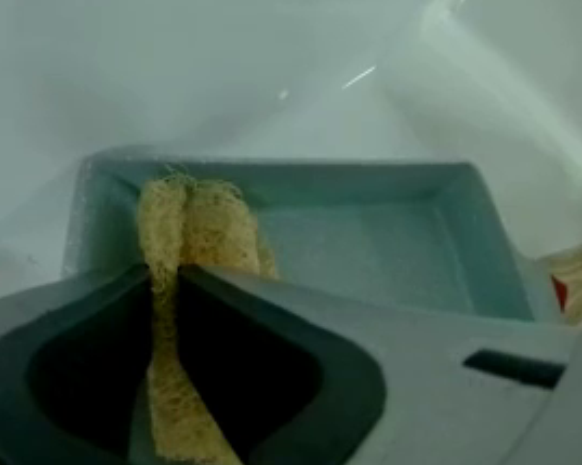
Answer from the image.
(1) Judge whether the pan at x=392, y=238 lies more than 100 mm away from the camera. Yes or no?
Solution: Yes.
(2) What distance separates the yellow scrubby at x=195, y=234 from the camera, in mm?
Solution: 123 mm.
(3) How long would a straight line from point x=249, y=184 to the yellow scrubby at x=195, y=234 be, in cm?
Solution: 3.5 cm.
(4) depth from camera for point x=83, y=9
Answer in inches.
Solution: 2.4 in.
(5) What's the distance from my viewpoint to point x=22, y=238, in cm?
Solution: 10.5 cm.
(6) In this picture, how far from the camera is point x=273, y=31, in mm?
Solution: 130 mm.
